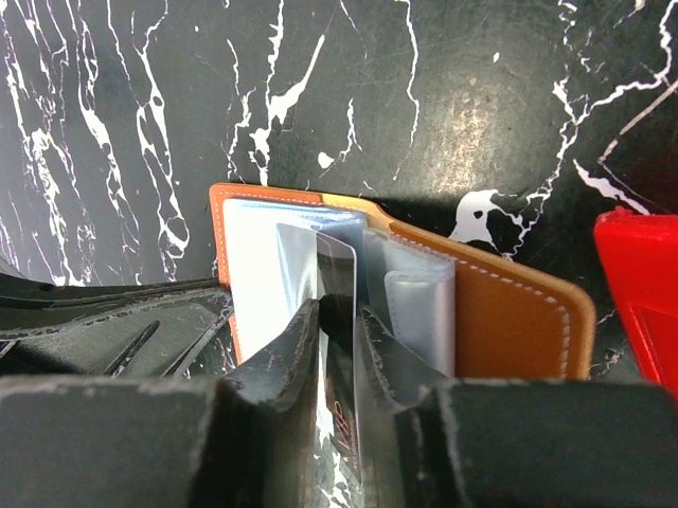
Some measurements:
[request] Is the spot at pixel (113, 73) nearer to the point the photo was taken from than the spot at pixel (15, 269)? (Y/N)
[reply] Y.
[request] What's the distance from my viewpoint to the spot at pixel (270, 166), in inches? A rough figure will do. Digits only.
[reply] 6
[request] Find the distance between the spot at pixel (156, 312) and the camera. Measure in inches. A rough figure will do. Digits only.
[reply] 7
[request] Work out how far the spot at pixel (270, 166) is from the spot at pixel (15, 269). Measure in inches. A rough figure will do. Digits only.
[reply] 15
[request] Is the spot at pixel (376, 282) farther from the camera than the spot at pixel (125, 364), or is it the other way around?
[reply] spot at pixel (125, 364)
[request] How far off is the spot at pixel (173, 343) from the spot at pixel (376, 282), in inches? A rough figure will do. Digits only.
[reply] 4
[request] Not the pixel distance, the real one: how far is the spot at pixel (125, 364) from the spot at pixel (113, 73), in inches? A rough figure will do. Digits only.
[reply] 6
